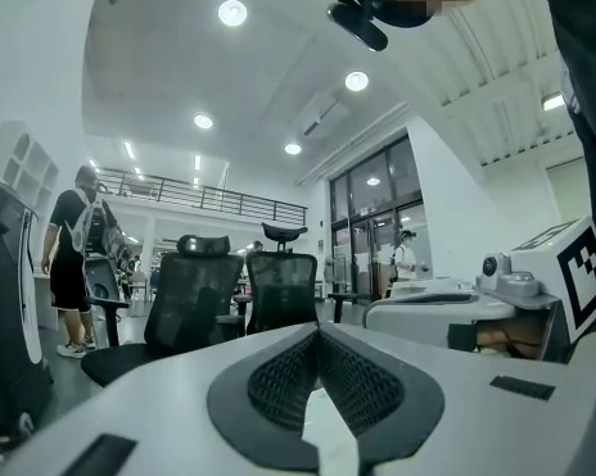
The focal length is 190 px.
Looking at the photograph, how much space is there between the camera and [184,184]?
533.0 cm

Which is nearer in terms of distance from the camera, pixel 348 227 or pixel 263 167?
pixel 348 227

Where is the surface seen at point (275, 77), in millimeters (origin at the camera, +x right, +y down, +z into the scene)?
(-608, -3822, 3854)

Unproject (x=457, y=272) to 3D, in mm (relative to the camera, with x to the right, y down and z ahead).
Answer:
(2909, 656, 2870)

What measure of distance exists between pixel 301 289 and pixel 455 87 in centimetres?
243.1

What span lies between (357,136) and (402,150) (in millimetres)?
1283

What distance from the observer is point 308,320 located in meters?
1.293

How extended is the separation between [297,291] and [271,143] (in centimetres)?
594.1

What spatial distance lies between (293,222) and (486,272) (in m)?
6.831

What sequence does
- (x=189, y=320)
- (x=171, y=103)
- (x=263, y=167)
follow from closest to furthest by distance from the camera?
(x=189, y=320) → (x=171, y=103) → (x=263, y=167)

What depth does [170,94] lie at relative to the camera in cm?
395.8

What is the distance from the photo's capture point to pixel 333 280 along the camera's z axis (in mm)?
6045

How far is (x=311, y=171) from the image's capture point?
6.641 meters

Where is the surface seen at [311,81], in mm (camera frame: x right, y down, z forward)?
(257, -3793, 3928)

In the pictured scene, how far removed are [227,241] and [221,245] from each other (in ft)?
0.170

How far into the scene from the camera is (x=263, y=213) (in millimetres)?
6543

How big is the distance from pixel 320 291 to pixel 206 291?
563.4 cm

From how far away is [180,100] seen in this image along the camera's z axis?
13.771 feet

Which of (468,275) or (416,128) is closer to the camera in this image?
(468,275)

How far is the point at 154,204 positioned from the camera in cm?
459.2

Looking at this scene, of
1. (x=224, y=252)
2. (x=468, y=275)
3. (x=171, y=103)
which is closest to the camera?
(x=224, y=252)

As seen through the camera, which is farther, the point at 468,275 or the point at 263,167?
the point at 263,167

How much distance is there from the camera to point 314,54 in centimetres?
323.8
